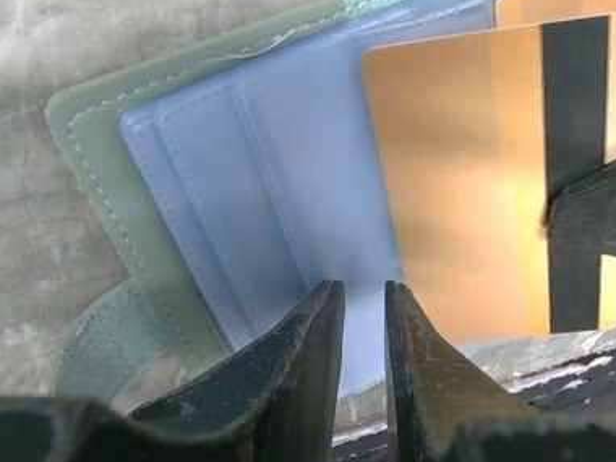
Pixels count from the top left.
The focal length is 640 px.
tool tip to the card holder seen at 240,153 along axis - 1 centimetre.
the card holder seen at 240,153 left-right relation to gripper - Left.
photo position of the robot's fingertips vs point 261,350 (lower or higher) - Higher.
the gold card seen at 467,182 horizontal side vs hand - Right.
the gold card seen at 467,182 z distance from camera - 14 centimetres.
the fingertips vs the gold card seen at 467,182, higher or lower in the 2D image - Lower.
